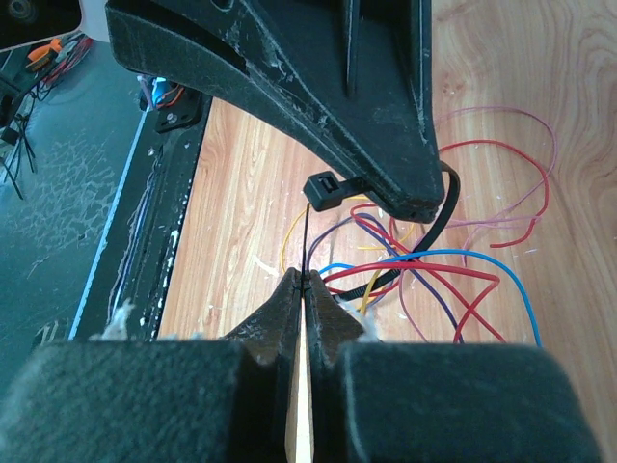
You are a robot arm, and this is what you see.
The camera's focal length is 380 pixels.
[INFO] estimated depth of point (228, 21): 10 cm.
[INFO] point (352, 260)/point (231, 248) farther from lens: Point (231, 248).
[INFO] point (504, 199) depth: 25 cm.
